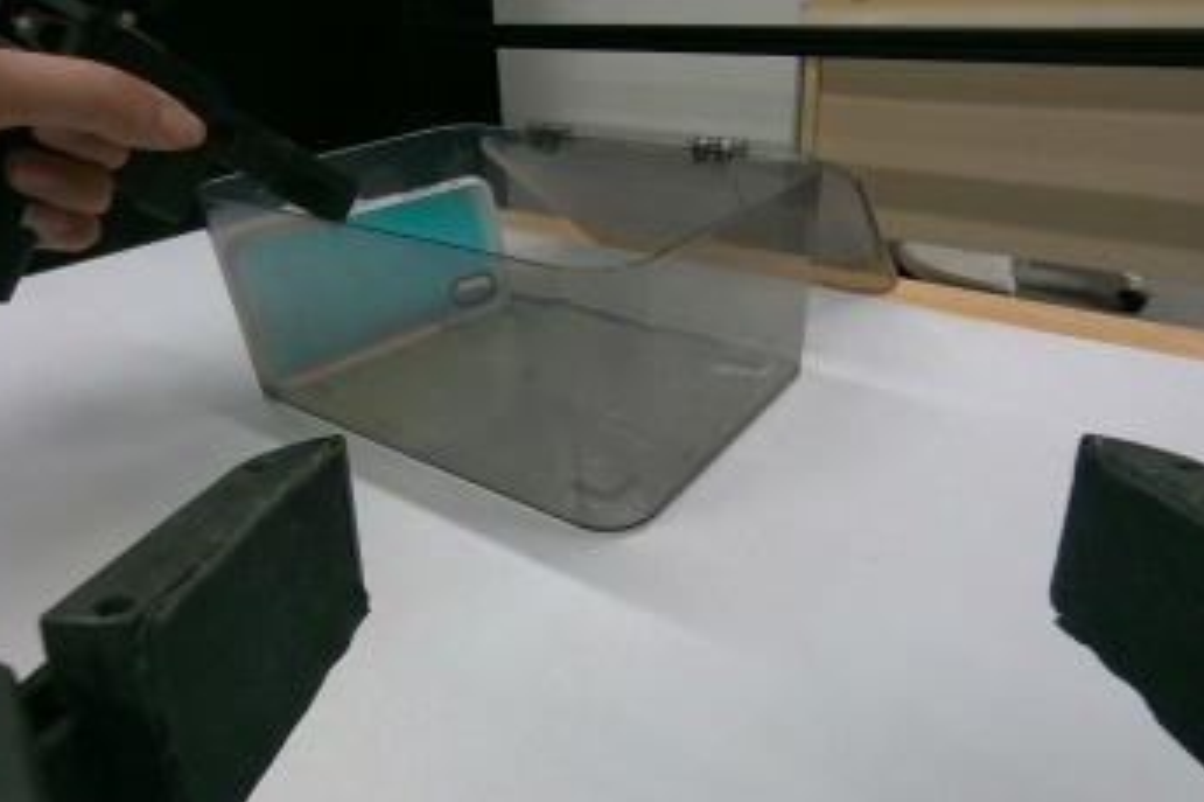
how far away is the phone @ <365, 285> from the camera in this shot
Tell me briefly.
Answer: The range from the camera to the phone @ <365, 285> is 276mm.
Tell me the width of the box @ <533, 323> in the real world. Tell me briefly.
Answer: Side to side, the width of the box @ <533, 323> is about 249mm.
What's the minimum gripper opening that fits around the phone @ <365, 285>? Tell me briefly.
Answer: The phone @ <365, 285> is approximately 47mm in width.
Distance of the box @ <533, 323> from the lens? Tell me briefly.
Answer: The box @ <533, 323> appears at a camera distance of 237mm.
